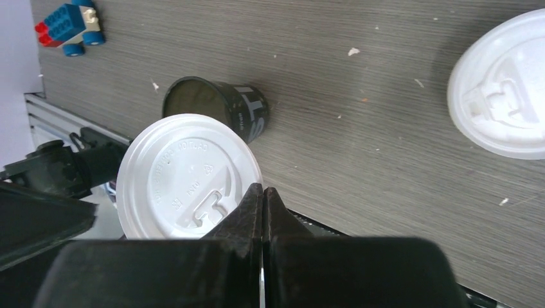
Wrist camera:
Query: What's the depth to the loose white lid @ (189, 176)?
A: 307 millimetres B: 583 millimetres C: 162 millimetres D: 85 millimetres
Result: C
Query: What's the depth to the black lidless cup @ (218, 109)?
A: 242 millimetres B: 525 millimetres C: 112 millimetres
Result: A
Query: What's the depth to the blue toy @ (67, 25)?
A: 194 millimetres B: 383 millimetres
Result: B
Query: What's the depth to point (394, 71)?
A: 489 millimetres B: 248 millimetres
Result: B
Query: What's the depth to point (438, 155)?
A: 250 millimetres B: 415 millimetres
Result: A
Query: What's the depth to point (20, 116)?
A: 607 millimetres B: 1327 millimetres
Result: A
